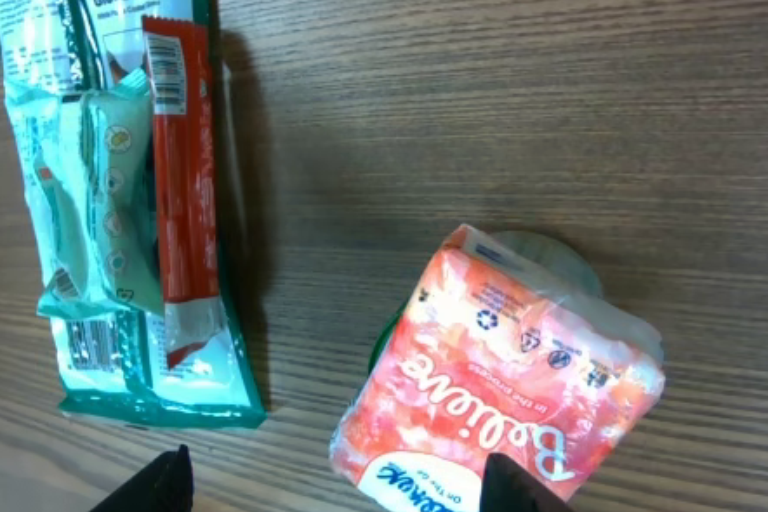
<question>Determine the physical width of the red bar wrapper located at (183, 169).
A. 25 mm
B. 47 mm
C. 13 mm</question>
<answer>A.</answer>
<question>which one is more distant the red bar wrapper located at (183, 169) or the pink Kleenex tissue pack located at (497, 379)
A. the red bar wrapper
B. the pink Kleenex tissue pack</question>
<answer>A.</answer>
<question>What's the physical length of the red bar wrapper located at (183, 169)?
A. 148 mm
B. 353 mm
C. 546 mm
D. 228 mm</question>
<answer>A.</answer>
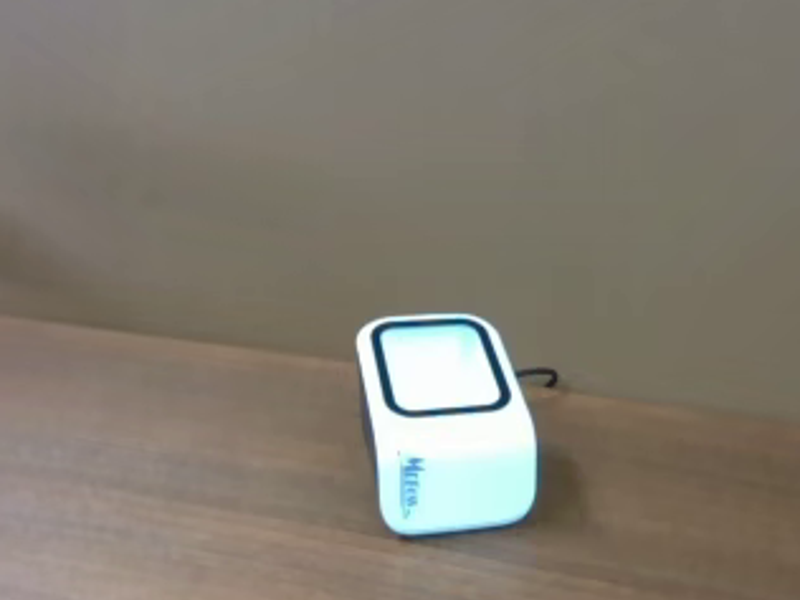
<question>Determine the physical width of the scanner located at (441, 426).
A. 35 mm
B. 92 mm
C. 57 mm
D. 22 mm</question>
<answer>B.</answer>
